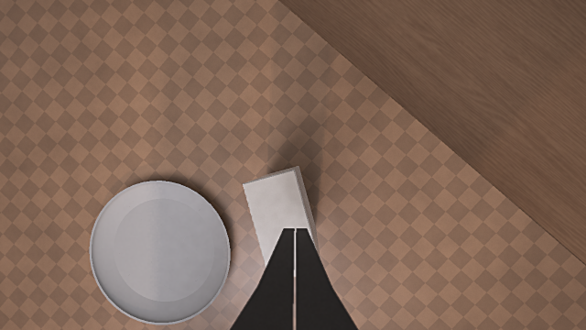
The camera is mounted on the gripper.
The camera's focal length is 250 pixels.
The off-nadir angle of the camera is 3°.
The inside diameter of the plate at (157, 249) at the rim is 16 cm.
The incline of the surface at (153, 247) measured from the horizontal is 0°.
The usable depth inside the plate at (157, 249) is 1 cm.
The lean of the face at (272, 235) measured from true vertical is 90°.
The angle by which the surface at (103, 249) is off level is 21°.
